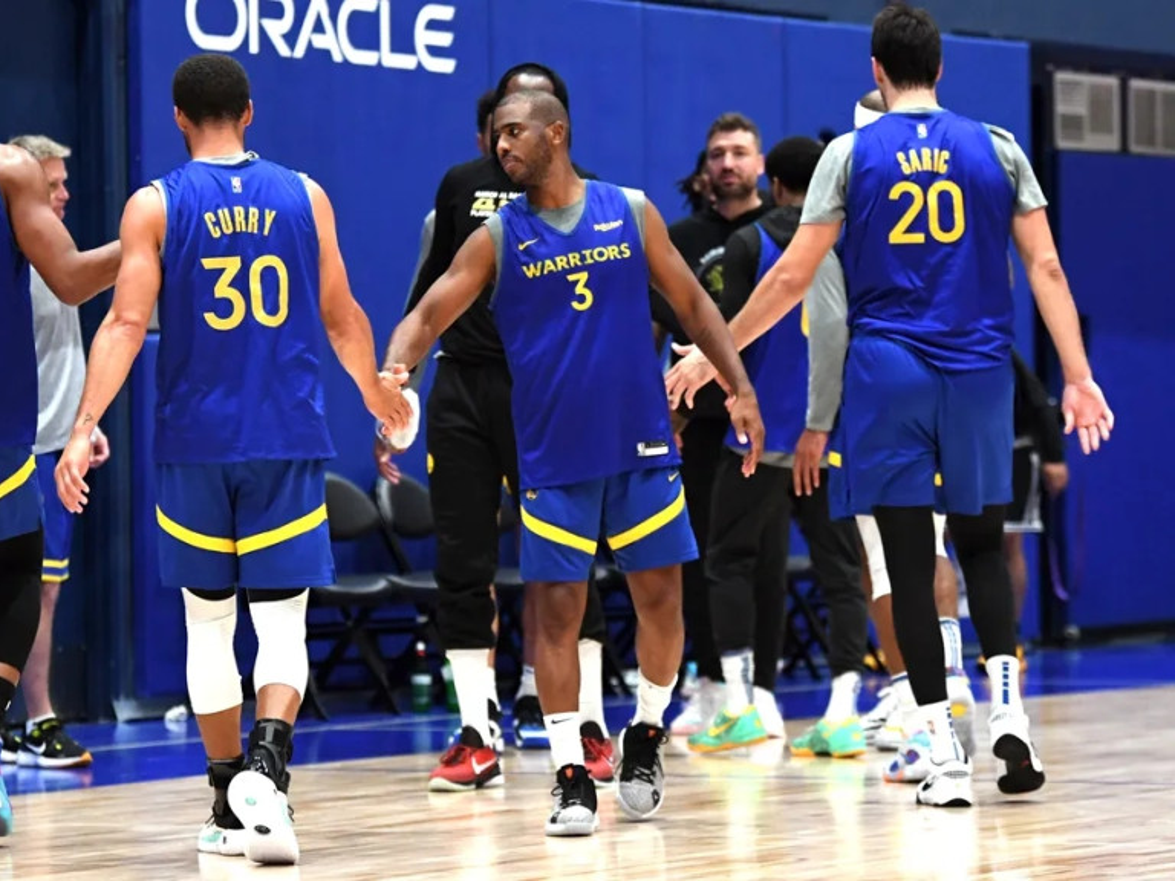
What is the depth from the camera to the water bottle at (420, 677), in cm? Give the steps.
Edges: (419, 641), (423, 713)
True size parallel to the image plane: about 32.0 cm
Size in pixels = sqrt((423 - 419)^2 + (713 - 641)^2) = 72 px
Focal length: about 4500 px
Depth = focal length * true size / size in pixels = 4500 * 32.0 / 72 = 2000.0 cm
